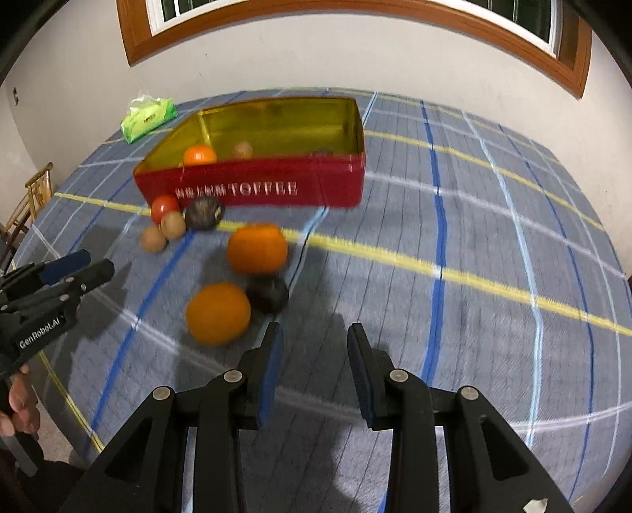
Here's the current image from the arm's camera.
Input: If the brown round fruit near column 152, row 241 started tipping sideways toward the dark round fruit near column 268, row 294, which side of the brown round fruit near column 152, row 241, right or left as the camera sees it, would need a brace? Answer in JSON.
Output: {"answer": "right"}
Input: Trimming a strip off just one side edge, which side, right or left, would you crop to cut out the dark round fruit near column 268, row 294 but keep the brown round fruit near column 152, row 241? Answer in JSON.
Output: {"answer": "right"}
